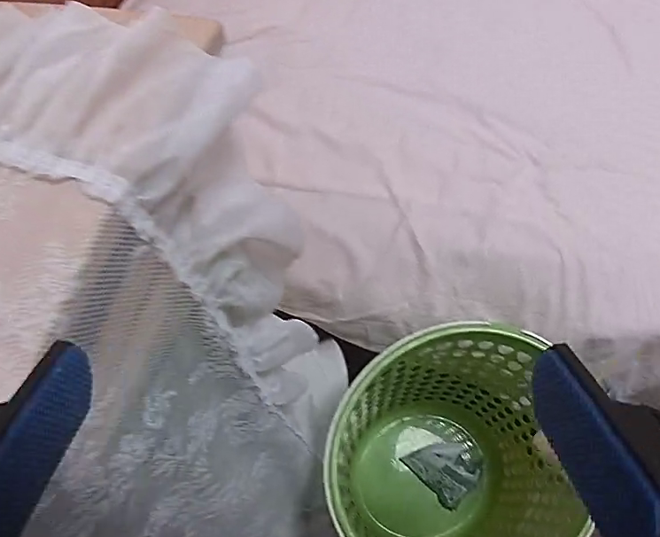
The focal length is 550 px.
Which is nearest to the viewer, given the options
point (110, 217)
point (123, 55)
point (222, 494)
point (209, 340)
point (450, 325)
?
point (110, 217)

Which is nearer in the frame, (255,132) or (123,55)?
(123,55)

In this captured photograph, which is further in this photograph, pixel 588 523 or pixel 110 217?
pixel 588 523

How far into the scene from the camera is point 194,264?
0.271 meters

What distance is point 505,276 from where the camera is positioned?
1.811 ft

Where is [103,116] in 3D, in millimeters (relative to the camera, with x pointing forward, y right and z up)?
(233, -106, 69)

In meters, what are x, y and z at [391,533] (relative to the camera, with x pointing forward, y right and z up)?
(0.638, 0.079, -0.340)

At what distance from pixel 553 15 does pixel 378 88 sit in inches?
13.32

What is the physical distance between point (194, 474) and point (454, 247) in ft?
1.143

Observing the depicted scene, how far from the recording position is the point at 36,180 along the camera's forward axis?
224 millimetres

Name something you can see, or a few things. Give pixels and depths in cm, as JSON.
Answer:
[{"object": "bed", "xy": [497, 70], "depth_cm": 67.2}]

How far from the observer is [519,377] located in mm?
544

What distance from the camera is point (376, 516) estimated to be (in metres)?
0.648

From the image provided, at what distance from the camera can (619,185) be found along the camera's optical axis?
0.594 meters

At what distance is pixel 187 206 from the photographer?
268 mm

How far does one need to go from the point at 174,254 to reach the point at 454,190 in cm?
40.3

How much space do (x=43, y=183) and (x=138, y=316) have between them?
0.077m

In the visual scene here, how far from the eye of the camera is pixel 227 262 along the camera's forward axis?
0.295 metres
